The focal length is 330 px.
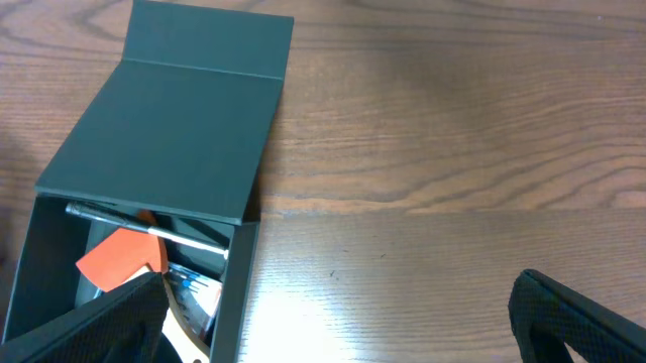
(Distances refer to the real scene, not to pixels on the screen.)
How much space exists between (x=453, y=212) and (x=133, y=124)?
0.359 metres

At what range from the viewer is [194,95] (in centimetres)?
36.9

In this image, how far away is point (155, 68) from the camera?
1.280 feet

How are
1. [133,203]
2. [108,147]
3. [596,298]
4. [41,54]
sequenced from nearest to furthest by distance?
[133,203] → [108,147] → [596,298] → [41,54]

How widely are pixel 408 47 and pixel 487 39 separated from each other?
0.091 metres

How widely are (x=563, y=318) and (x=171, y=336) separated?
1.173 feet

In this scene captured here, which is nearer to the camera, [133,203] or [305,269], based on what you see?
[133,203]

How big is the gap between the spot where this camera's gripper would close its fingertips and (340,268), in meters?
0.279

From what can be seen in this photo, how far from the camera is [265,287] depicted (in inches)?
14.48

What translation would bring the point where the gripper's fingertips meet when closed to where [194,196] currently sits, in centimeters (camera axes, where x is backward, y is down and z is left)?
(-20.8, -2.0, 11.6)

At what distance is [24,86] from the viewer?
1.309 feet

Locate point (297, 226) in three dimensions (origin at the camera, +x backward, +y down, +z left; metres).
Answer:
(-0.371, 0.053, 0.026)

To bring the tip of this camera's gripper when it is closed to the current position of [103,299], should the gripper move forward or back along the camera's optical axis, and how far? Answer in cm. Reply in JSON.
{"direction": "back", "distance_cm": 2.4}

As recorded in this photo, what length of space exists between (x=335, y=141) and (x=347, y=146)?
0.049ft

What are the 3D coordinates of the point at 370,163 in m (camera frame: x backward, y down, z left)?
(-0.373, -0.018, -0.058)

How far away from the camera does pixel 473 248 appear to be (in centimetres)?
36.0

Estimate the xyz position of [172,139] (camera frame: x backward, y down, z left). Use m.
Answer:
(-0.336, -0.041, 0.152)

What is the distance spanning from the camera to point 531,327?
7.8 centimetres

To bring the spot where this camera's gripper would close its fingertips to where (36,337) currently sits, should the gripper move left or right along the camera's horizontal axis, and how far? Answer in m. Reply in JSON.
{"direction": "left", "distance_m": 0.050}

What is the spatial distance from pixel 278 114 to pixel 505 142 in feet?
0.855

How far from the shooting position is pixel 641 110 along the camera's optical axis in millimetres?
363

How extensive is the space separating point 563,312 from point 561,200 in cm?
36.3

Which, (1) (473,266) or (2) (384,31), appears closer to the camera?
(1) (473,266)

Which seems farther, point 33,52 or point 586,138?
point 33,52

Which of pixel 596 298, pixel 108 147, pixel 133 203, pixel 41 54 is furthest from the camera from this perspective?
pixel 41 54

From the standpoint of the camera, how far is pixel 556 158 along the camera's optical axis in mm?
363

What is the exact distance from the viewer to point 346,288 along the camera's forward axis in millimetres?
363
